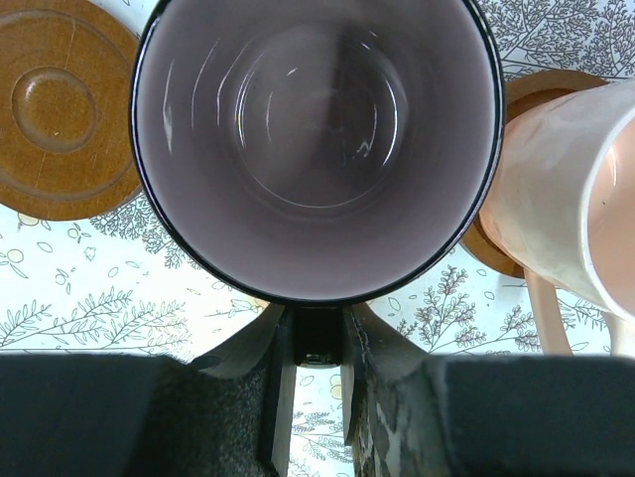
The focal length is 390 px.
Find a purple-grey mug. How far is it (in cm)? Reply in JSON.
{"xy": [316, 138], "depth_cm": 13.9}
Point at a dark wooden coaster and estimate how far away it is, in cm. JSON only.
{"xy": [530, 91], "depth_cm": 19.3}
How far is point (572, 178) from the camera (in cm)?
12.2
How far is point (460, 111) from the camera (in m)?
0.103
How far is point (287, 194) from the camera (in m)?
0.136
